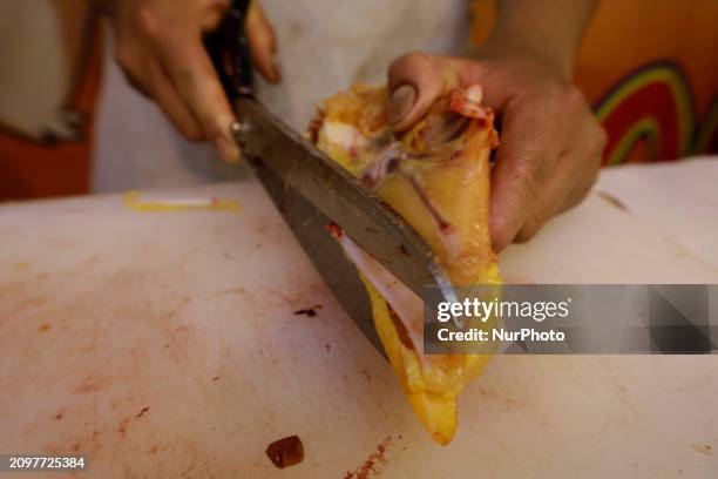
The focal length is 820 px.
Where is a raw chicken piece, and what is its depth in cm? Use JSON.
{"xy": [434, 211], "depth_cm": 37.9}
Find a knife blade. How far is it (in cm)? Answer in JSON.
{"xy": [338, 196], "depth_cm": 37.8}
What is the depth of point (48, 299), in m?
0.437
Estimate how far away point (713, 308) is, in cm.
42.7
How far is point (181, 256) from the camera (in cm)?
47.3
